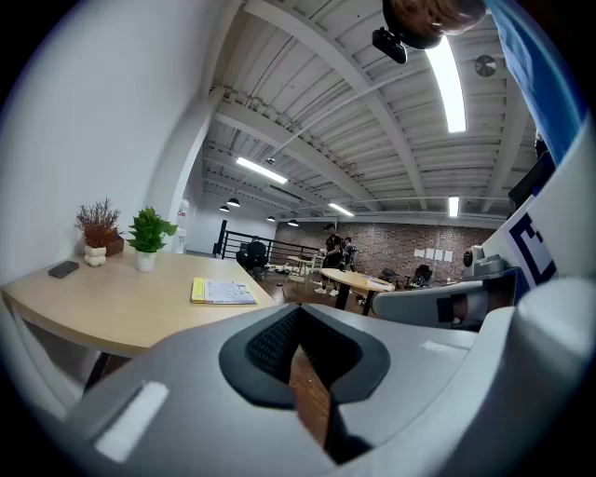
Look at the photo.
point (414, 309) vs point (362, 269) nearer:
point (414, 309)
distance from camera to point (210, 143):
2.76 metres
Euclidean distance point (167, 252) to point (362, 269):
5.35 metres
